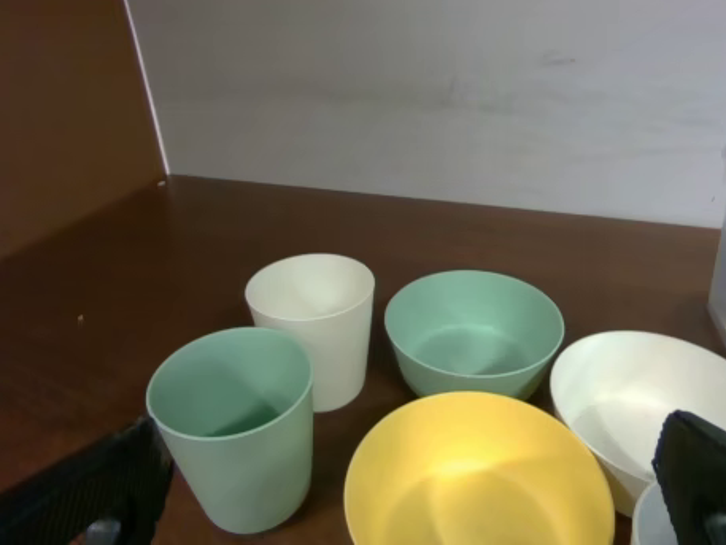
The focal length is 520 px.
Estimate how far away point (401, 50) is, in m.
0.579
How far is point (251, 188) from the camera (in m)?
0.692
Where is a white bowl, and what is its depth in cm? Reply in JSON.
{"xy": [629, 375], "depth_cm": 34.1}
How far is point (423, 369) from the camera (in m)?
0.309
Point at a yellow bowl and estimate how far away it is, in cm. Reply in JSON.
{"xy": [474, 474], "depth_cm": 28.7}
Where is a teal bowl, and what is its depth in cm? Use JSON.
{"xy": [474, 324], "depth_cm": 40.9}
